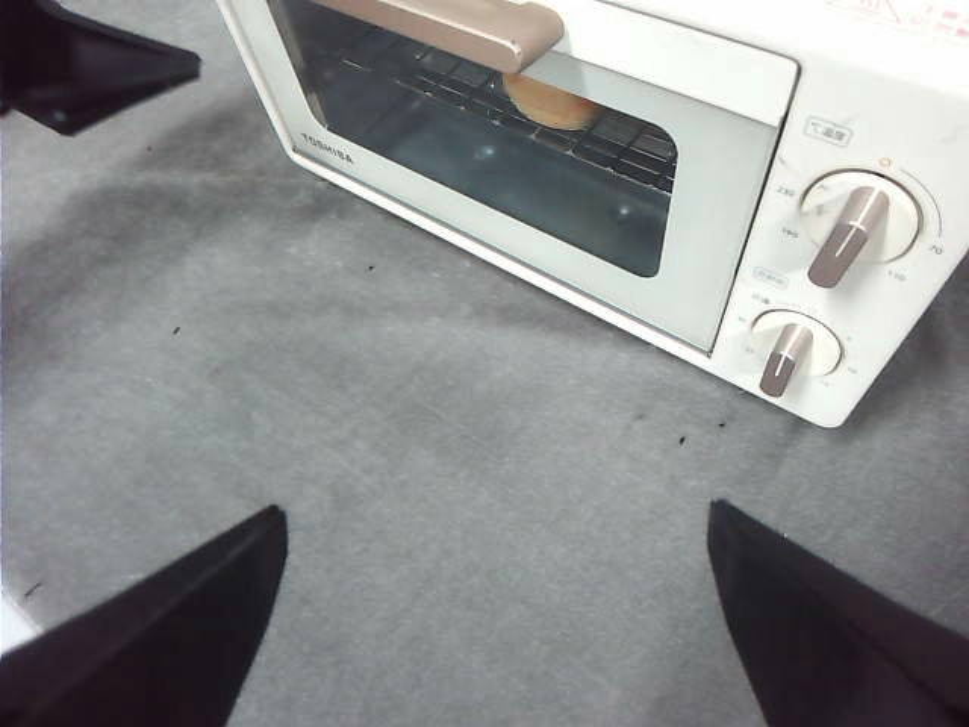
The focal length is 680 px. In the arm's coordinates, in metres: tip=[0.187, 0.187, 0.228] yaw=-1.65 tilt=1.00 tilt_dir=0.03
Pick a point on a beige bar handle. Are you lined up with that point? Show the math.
Beige bar handle: at (500, 34)
Where the gripper would land if lowered straight down: (569, 717)
Offset right in the picture ~ -0.003 m
Offset up in the picture ~ 0.176 m
Picture right, in the arm's axes = (cos(yaw), sin(yaw)) = (cos(-1.65), sin(-1.65)) = (-0.079, -0.997)
Picture up, in the arm's axes = (-sin(yaw), cos(yaw)) = (0.997, -0.079)
Move = offset right * picture right + offset up * picture up = -0.003 * (-0.079, -0.997) + 0.176 * (0.997, -0.079) = (0.176, -0.011) m
New position = tip + move = (0.187, 0.187) + (0.176, -0.011) = (0.363, 0.176) m
Distance to move = sqrt(0.176**2 + (-0.011)**2) = 0.176 m
Lined up (within 0.02 m)? 0.176 >= 0.02, so no
